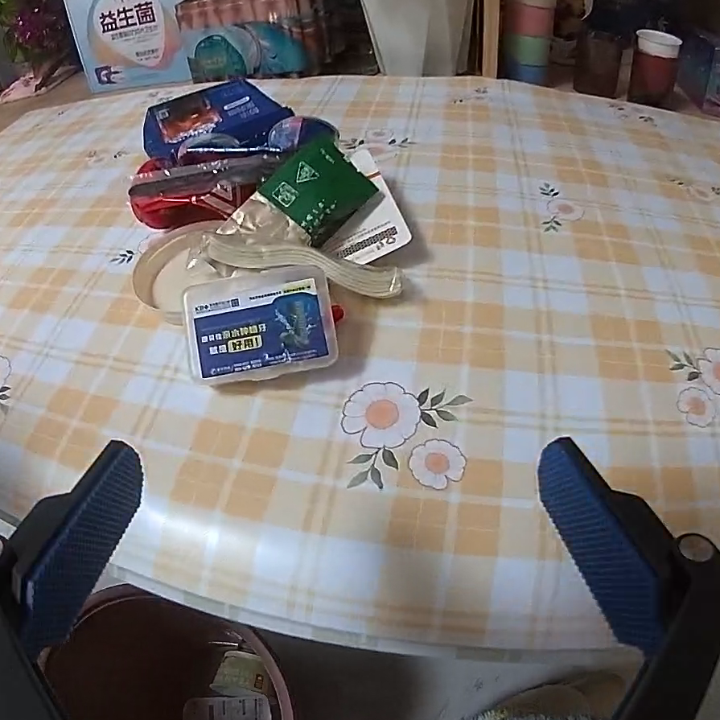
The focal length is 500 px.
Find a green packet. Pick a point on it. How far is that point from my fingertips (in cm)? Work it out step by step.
Where the fingertips would meet: at (346, 444), depth ≈ 12.9 cm
Green packet: at (316, 186), depth ≈ 30.5 cm
Ahead = object depth - fingertip depth = 30.5 - 12.9 = 17.6 cm
Right of the fingertips ≈ -1.8 cm
Down from the fingertips ≈ -11.3 cm
Distance = sqrt(ahead^2 + right^2 + down^2) = sqrt(17.6^2 + (-1.8)^2 + (-11.3)^2) = 21.0 cm
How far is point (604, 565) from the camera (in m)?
0.07
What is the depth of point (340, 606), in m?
0.19
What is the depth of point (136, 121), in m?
0.57
